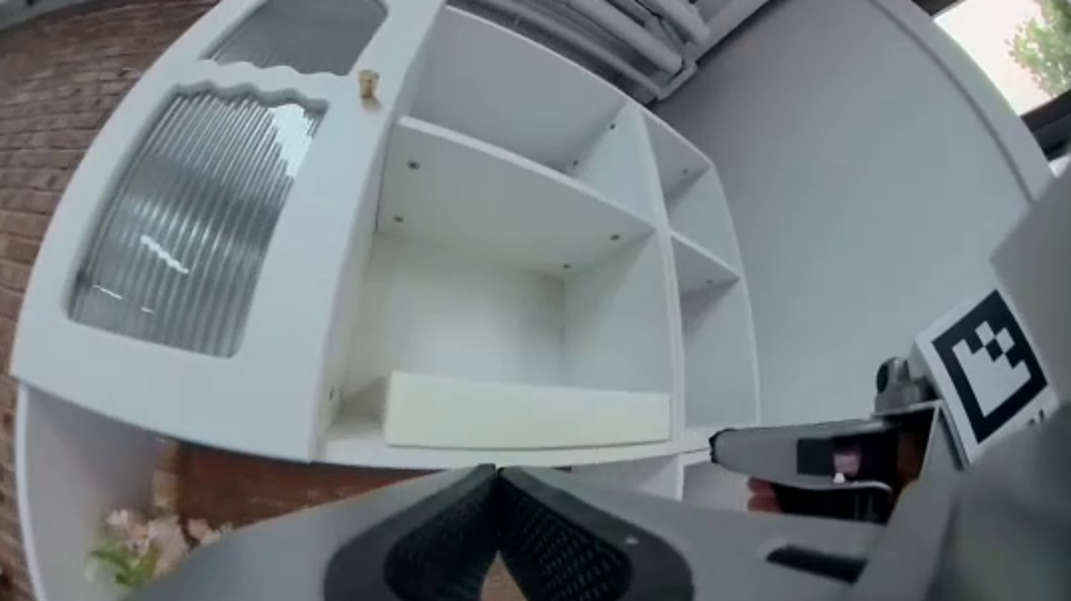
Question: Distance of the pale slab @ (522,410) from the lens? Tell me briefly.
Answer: Its depth is about 0.261 metres.

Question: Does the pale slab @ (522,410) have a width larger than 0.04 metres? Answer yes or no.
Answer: Yes

